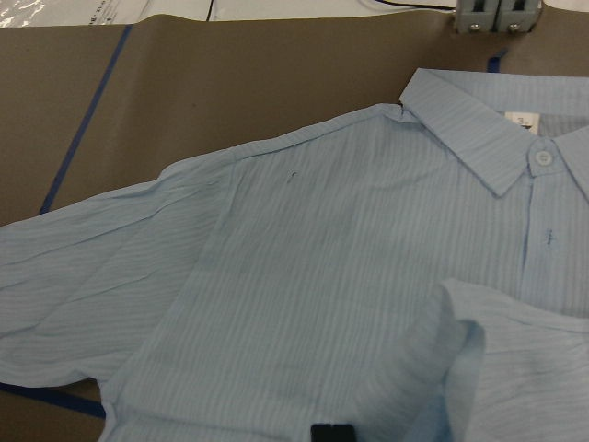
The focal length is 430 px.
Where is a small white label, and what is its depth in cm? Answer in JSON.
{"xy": [528, 120], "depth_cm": 34.5}
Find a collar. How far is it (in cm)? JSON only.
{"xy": [456, 103], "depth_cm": 36.6}
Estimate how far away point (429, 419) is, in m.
0.204
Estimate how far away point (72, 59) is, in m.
0.503
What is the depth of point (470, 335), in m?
0.245
